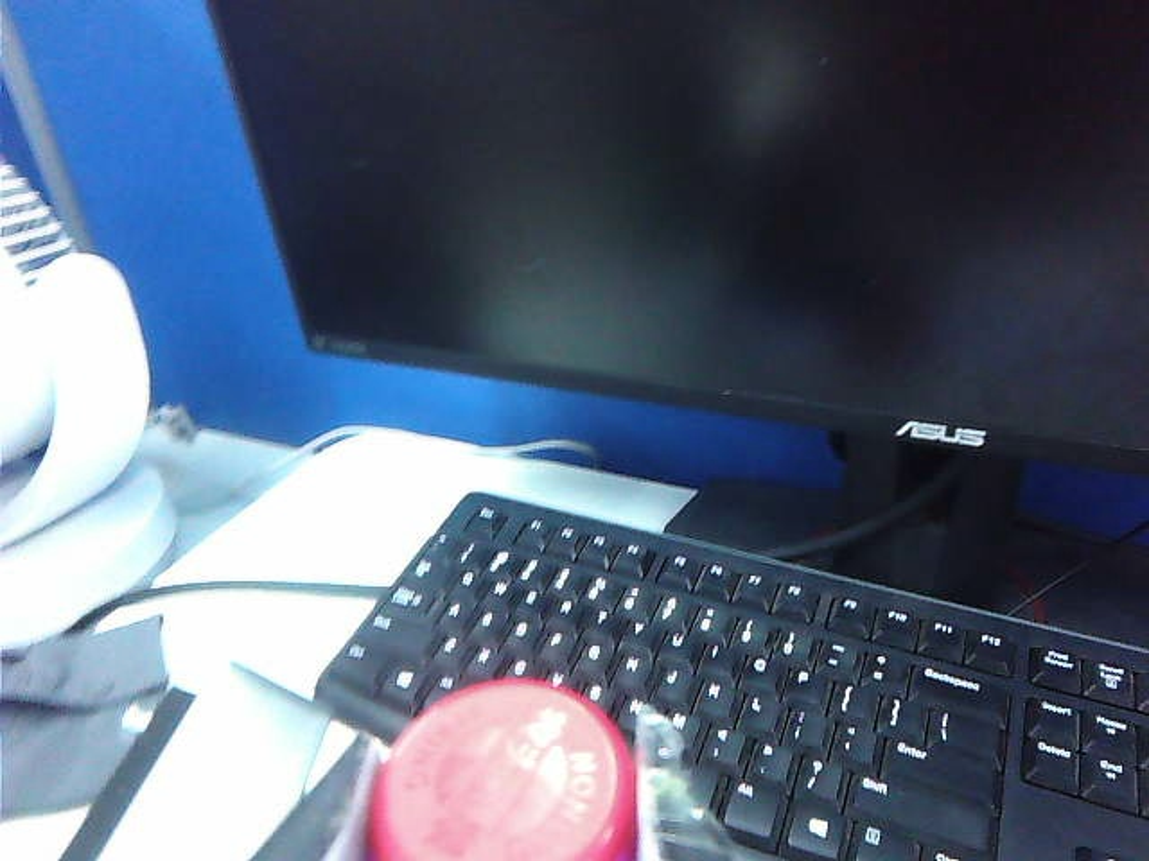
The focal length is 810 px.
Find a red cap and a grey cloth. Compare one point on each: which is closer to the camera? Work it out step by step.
Red cap: at (512, 770), depth ≈ 8.8 cm
Grey cloth: at (69, 689), depth ≈ 37.4 cm
Depths: 8.8 < 37.4
Closer to the camera: red cap
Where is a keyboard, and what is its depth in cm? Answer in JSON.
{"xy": [864, 721], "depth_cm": 32.3}
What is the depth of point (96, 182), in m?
0.602
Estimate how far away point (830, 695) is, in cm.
33.3
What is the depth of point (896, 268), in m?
0.283
